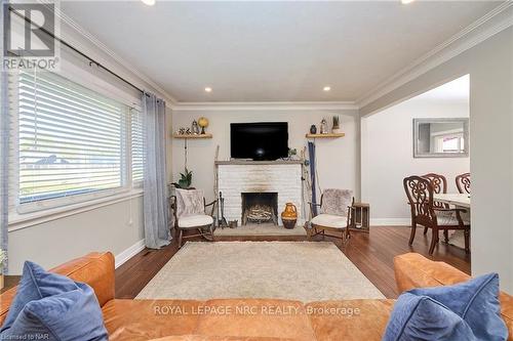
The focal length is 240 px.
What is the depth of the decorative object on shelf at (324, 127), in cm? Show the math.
Edges: (323, 117), (323, 134)
Actual size ≈ 33.1 cm
Apparent size = 134 − 117 = 17 px
Distance = focal length × actual size ÷ apparent size = 240 × 33.1 ÷ 17 = 467.3 cm
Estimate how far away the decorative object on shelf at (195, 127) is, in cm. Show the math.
Edges: (193, 119), (196, 134)
Actual size ≈ 30.1 cm
Apparent size = √((196 − 193)² + (134 − 119)²) = 15 px
Distance = focal length × actual size ÷ apparent size = 240 × 30.1 ÷ 15 = 481.6 cm
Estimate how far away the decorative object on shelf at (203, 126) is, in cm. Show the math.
Edges: (201, 116), (205, 134)
Actual size ≈ 35.3 cm
Apparent size = √((205 − 201)² + (134 − 116)²) = 18 px
Distance = focal length × actual size ÷ apparent size = 240 × 35.3 ÷ 18 = 470.7 cm
